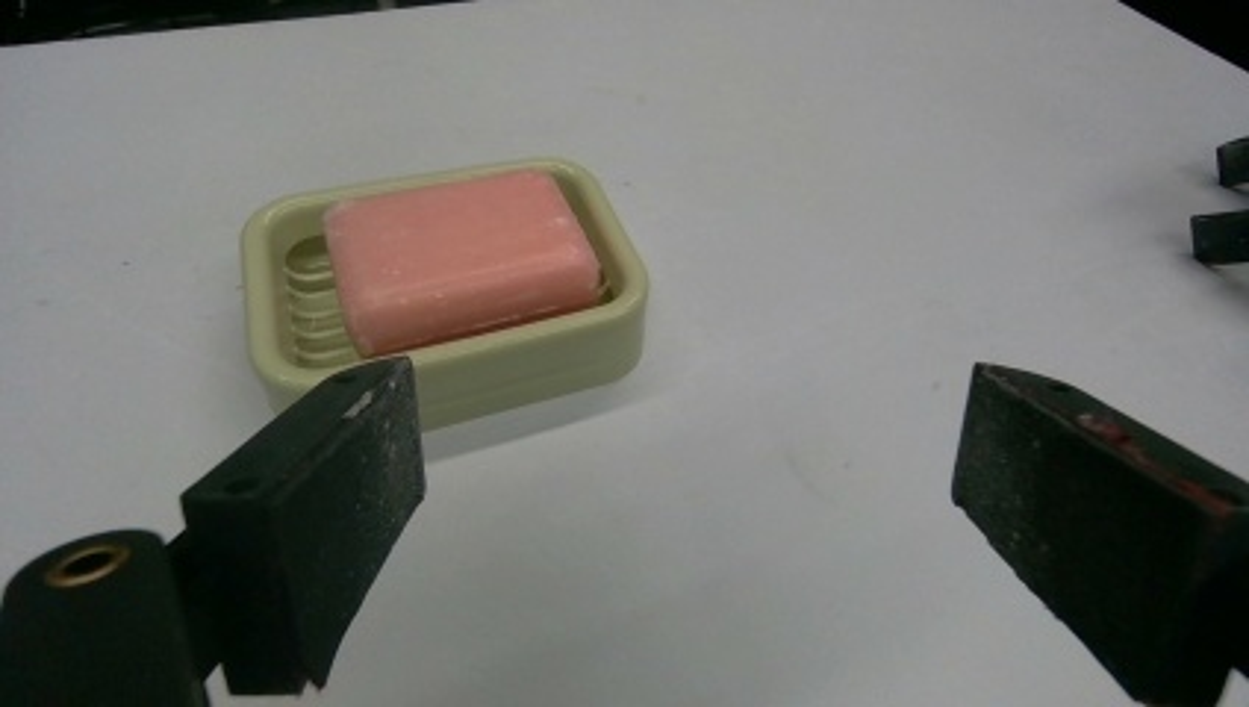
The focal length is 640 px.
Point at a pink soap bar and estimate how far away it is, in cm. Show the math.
Location: (461, 257)
Endpoints: (336, 284), (580, 229)
Size in the image = √((580 − 336)² + (284 − 229)²) = 250 px
True size ≈ 7.4 cm
Distance from the camera = focal length × true size / size in the image = 640 × 7.4 / 250 = 18.9 cm
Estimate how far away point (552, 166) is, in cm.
24.1
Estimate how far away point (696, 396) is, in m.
0.224
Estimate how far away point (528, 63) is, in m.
0.340
